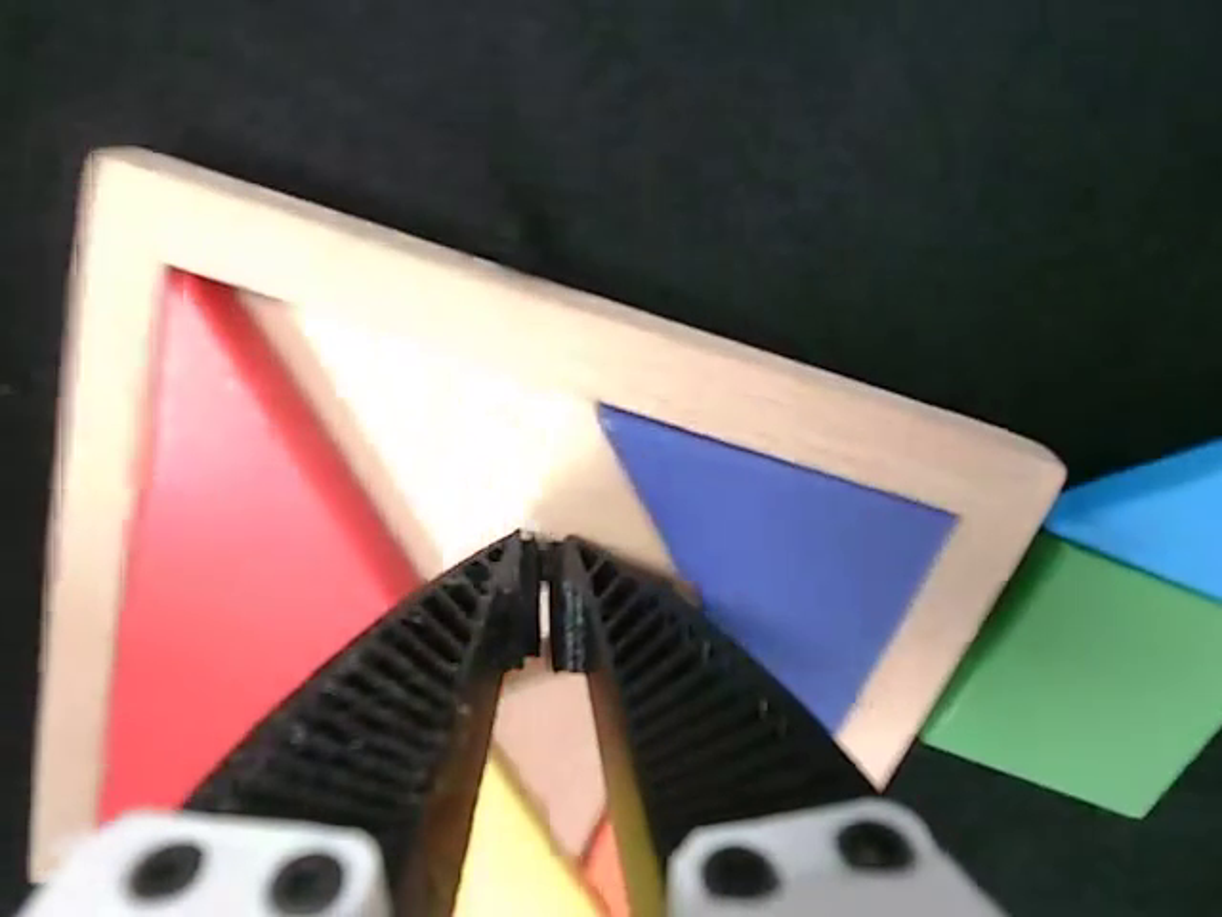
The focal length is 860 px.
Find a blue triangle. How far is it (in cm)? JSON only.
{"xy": [783, 554], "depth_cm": 11.8}
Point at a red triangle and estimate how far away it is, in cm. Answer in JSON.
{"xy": [231, 554], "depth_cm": 12.4}
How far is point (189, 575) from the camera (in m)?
0.125
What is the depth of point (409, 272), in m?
0.107
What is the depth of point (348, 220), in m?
0.108
